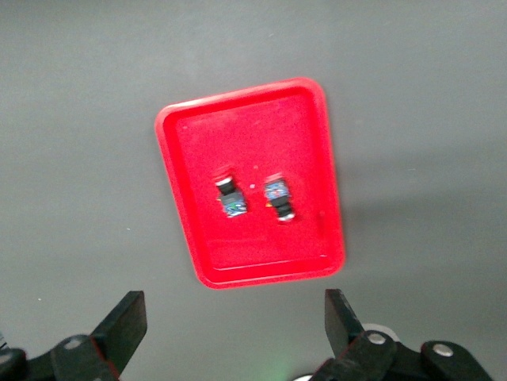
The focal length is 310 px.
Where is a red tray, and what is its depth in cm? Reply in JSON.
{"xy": [261, 132], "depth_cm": 49.9}
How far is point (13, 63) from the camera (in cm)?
50.0
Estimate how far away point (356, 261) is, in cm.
55.5
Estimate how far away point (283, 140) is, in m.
0.500
